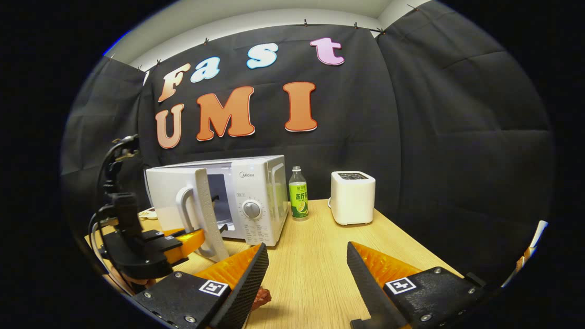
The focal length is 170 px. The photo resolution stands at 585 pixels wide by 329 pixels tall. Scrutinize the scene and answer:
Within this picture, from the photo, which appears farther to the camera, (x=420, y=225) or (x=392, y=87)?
(x=392, y=87)

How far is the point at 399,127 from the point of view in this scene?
27.94 inches

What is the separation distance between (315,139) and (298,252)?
560 mm

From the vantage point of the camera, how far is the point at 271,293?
20.7 cm

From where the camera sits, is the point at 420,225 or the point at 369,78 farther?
the point at 369,78

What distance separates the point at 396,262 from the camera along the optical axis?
82 mm

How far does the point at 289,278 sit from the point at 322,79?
89.2cm

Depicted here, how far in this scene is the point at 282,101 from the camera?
0.75 metres

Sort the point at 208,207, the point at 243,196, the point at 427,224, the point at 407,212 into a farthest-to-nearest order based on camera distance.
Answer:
the point at 407,212
the point at 427,224
the point at 243,196
the point at 208,207

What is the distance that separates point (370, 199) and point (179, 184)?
469 millimetres

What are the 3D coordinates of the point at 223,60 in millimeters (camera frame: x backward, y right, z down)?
(-766, -435, -724)

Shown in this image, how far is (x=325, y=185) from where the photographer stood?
0.77 meters

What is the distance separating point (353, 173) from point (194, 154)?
0.81 metres

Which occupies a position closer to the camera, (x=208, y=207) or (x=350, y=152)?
(x=208, y=207)

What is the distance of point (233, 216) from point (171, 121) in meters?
0.86

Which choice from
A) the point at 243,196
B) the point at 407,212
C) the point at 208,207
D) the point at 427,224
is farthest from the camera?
the point at 407,212

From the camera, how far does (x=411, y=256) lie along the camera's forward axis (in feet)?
0.79

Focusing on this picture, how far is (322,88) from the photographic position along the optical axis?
2.411 feet

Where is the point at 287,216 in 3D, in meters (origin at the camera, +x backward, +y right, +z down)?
(-0.598, -0.020, 0.219)

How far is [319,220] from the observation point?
0.53 meters

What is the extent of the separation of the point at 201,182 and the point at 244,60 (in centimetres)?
89.1

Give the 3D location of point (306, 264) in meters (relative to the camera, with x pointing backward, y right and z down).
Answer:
(-0.297, 0.026, 0.242)

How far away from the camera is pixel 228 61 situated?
2.508 feet
